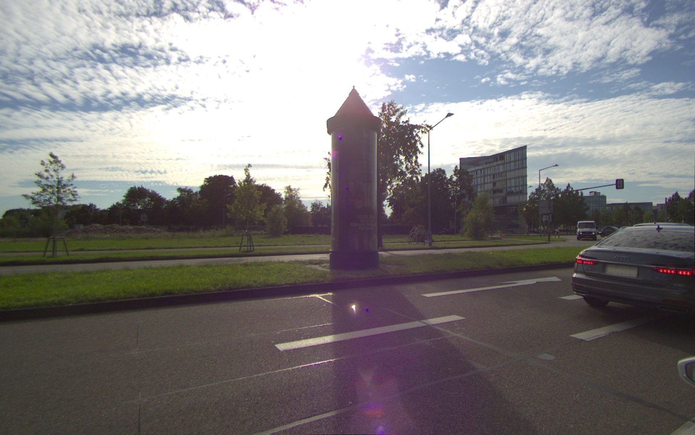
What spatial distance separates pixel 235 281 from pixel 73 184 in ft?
52.5

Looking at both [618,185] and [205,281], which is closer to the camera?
[205,281]

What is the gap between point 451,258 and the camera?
1189 cm

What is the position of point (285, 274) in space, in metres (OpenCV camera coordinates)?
(-1.52, 1.23, 8.38)

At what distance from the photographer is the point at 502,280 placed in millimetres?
9163

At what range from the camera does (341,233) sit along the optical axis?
10.3 meters

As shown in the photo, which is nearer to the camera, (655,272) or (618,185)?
(655,272)

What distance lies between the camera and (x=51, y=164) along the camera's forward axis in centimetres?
1747

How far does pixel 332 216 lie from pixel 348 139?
2.23 m

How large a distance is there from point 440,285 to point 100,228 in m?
64.2

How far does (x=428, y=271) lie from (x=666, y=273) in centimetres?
524

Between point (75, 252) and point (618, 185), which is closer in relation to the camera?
point (75, 252)

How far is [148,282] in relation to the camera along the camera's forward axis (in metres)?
6.77

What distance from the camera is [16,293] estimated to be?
5.91 metres

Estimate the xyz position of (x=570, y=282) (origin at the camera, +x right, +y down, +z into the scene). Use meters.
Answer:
(3.59, 0.99, 5.82)

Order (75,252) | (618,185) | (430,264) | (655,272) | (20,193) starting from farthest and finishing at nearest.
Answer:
1. (618,185)
2. (75,252)
3. (20,193)
4. (430,264)
5. (655,272)

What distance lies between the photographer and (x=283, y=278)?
7853 millimetres

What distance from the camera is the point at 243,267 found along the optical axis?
30.8ft

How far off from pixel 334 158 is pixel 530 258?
24.7 ft

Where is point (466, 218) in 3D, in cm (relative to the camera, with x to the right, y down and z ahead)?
(1449, -24, 4452)

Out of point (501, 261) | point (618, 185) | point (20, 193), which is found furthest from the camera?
point (618, 185)

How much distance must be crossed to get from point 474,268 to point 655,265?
567 centimetres

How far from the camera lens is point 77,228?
2259 inches
